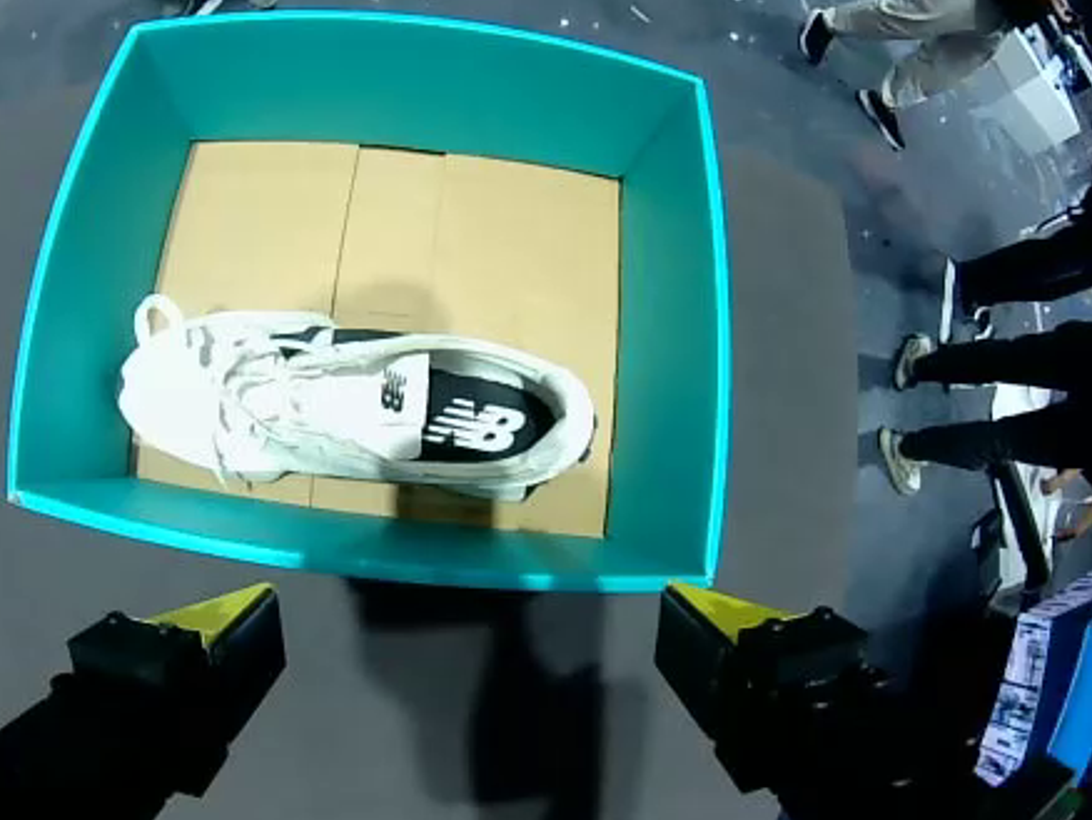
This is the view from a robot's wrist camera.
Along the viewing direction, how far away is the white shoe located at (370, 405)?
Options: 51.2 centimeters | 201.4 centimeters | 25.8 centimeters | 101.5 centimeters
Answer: 25.8 centimeters
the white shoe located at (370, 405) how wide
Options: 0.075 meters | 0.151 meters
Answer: 0.075 meters
